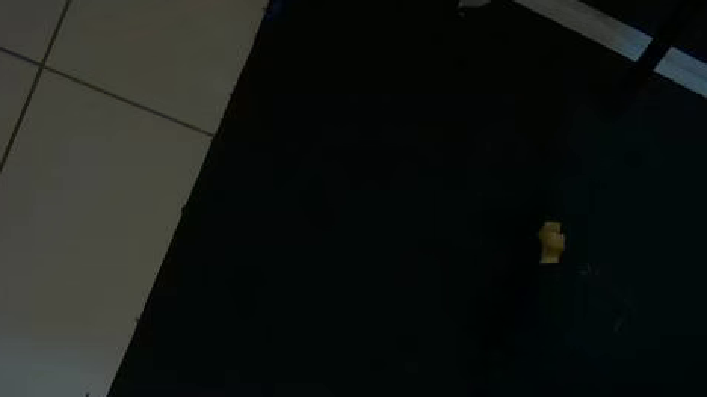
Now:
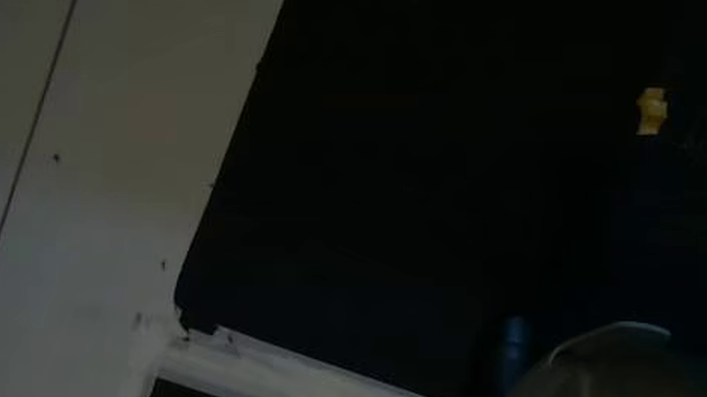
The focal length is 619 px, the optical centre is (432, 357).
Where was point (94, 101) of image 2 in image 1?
[22, 243]
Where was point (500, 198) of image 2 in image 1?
[416, 324]
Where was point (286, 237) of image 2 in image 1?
[210, 367]
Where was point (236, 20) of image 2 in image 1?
[163, 168]
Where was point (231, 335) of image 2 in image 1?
out of view
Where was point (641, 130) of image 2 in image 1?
[543, 260]
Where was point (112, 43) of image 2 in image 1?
[42, 189]
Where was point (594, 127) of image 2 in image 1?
[500, 258]
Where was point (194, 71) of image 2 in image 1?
[122, 214]
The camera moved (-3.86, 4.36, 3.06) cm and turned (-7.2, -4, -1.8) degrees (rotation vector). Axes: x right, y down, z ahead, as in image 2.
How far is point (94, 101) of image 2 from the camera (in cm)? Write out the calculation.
Match in image 1: (22, 243)
Lens distortion: too large to triangulate
Depth ≈ 60.1 cm
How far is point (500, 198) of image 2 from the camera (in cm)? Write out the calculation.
Match in image 1: (416, 324)
Lens distortion: small
Corrected for the turn = (416, 324) rotated by (7.2, 4, 1.8) degrees = (462, 245)
Parallax in y = 245 - 198 = 47 px
Pixels from centre = 245 - 357 = -112 px
Depth = (focal length · move down - pixels from centre · move ahead) / parallax = (619 · 4.36 - (-112) · 3.06) / 47 = (2698.84 - (-342.72)) / 47 = 3041.56 / 47 = 64.7 cm
